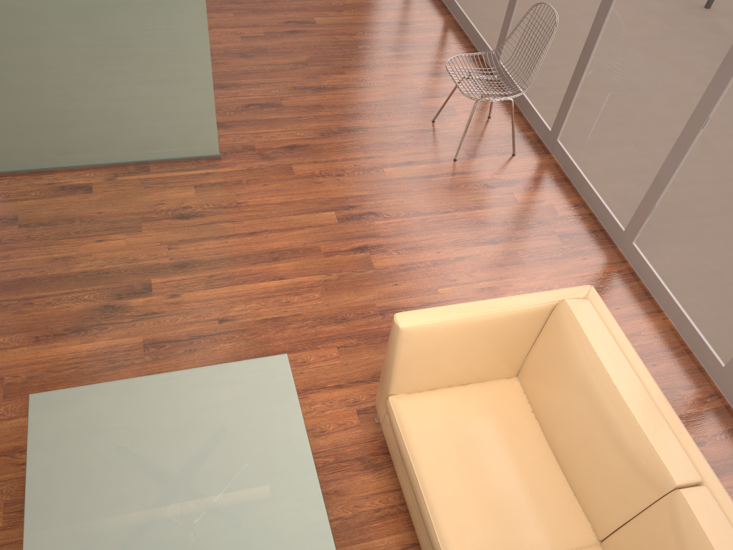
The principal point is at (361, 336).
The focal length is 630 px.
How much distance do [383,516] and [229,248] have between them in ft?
5.74

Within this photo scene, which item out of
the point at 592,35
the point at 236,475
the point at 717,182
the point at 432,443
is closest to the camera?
the point at 236,475

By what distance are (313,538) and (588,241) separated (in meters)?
2.75

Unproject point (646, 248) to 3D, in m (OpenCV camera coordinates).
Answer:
(1.66, -0.51, 3.67)

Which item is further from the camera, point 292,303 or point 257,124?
point 257,124

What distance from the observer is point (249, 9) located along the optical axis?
17.3 feet

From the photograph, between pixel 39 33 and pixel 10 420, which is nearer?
pixel 10 420

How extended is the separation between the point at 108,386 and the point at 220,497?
61cm

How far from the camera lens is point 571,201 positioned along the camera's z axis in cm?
415

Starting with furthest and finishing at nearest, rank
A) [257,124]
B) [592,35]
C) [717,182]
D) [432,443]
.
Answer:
[257,124] > [592,35] > [717,182] > [432,443]

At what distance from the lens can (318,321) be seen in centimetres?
332

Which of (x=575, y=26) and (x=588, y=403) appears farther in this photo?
(x=575, y=26)

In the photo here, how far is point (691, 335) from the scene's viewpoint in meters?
3.43

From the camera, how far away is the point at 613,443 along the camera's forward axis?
218 cm

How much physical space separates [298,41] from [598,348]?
3884mm

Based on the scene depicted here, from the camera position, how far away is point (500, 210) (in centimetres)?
403

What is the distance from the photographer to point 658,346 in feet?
11.3

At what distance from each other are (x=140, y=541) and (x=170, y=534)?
3.6 inches

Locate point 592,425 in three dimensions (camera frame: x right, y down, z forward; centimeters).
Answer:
(83, 32, 227)

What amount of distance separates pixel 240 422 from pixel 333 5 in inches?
178

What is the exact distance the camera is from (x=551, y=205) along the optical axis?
13.5ft

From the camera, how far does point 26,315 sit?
3146 millimetres

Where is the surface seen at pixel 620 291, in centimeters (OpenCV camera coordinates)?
(151, -26, 369)
